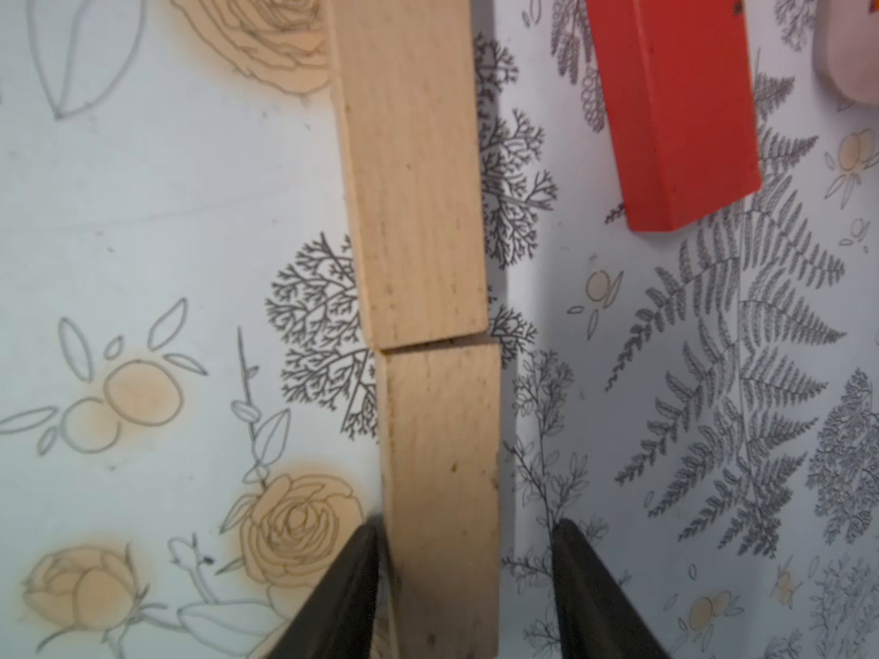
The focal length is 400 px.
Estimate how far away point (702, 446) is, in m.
0.14
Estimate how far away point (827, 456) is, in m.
0.16
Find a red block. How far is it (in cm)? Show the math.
Location: (671, 89)
Endpoints: (603, 94), (751, 79)
Size in the image = sqrt((751 - 603)^2 + (94 - 79)^2) = 149 px
True size ≈ 3.5 cm
Distance from the camera = focal length * true size / size in the image = 400 * 3.5 / 149 = 9.4 cm
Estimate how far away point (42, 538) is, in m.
0.08
